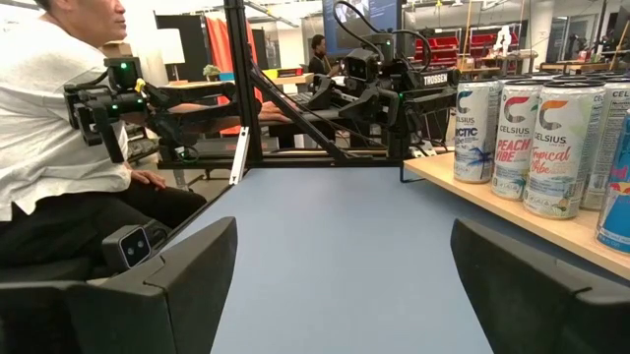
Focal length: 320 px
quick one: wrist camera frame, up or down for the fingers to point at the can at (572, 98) up
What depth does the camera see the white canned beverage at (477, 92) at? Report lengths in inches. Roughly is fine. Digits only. 19
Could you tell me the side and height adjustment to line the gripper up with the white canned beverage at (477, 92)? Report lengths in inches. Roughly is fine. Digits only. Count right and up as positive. (9, 0)
